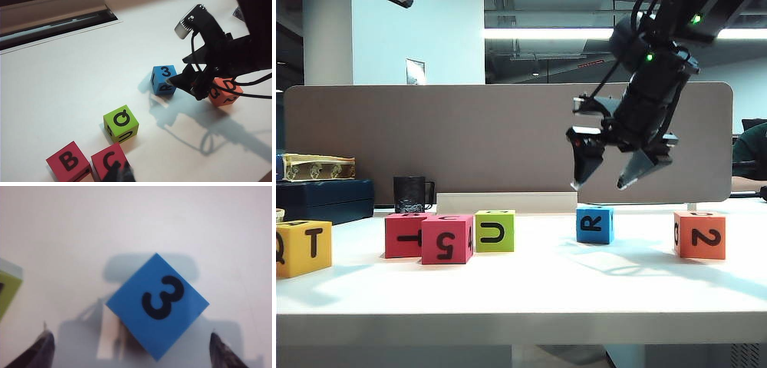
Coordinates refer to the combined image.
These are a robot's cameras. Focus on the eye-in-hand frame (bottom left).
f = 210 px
Along the gripper's pointing direction, the blue cube at (158,305) lies ahead of the fingertips by 41 mm.
In this image, the blue cube at (158,305) sits on the gripper's right.
